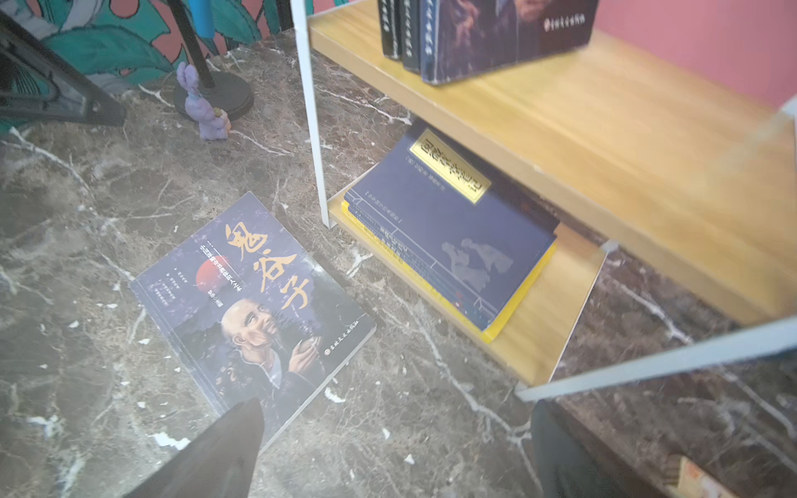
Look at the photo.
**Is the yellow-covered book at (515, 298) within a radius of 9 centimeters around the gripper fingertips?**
No.

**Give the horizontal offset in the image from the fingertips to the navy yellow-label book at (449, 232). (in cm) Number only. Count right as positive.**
5.7

